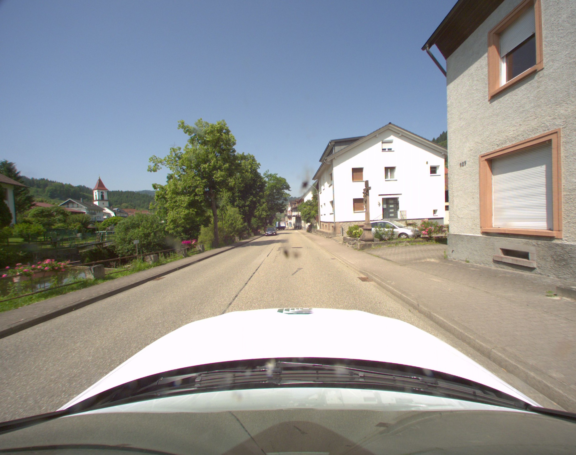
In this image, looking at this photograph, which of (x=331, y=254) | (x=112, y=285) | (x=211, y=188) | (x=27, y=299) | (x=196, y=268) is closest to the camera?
(x=27, y=299)

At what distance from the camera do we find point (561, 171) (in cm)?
442

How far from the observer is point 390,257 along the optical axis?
30.2ft

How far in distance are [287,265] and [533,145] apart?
757cm

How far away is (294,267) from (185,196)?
11.4 m

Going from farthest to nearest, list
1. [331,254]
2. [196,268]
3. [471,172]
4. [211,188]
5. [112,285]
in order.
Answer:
1. [211,188]
2. [331,254]
3. [196,268]
4. [471,172]
5. [112,285]

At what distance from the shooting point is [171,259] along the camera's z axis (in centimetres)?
1140

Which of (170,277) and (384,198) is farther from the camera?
(384,198)

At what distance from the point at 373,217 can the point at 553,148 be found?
55.5ft

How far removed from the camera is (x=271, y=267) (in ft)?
26.8

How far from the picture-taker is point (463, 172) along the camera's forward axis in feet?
22.6

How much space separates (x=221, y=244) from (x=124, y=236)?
56.6 ft

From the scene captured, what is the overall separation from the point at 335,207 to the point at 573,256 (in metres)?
17.1

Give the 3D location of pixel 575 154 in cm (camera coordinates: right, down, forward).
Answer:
(553, -139, 421)

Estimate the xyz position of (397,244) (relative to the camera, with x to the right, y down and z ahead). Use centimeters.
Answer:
(587, 99, 1206)

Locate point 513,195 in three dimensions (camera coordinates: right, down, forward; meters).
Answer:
(5.75, -0.79, 5.60)

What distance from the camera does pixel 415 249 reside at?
1031 cm

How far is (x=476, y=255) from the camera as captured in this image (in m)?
6.49

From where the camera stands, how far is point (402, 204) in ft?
69.6

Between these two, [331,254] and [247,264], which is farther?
[331,254]

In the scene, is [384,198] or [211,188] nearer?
[211,188]

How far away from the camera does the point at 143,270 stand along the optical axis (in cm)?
846

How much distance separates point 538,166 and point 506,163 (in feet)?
2.61
